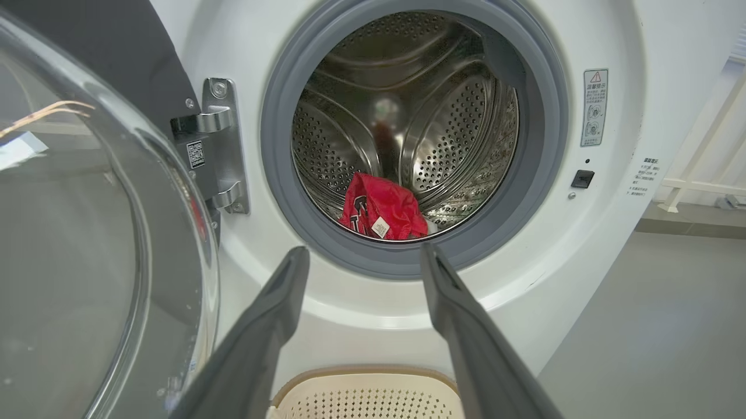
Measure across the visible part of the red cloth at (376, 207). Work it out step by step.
Physical size ≈ 14.0 cm
Opposite edges: (345, 199), (425, 220)
Apparent size = √((425 - 345)² + (220 - 199)²) = 83 px
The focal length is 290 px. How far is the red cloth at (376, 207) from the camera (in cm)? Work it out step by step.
Distance from the camera = focal length · physical size / apparent size = 290 · 14.0 / 83 = 48.9 cm
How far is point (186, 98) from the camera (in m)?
0.208
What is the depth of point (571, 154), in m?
0.313
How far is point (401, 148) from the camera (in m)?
0.635
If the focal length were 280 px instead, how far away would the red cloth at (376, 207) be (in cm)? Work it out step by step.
Distance from the camera = focal length · physical size / apparent size = 280 · 14.0 / 83 = 47.2 cm
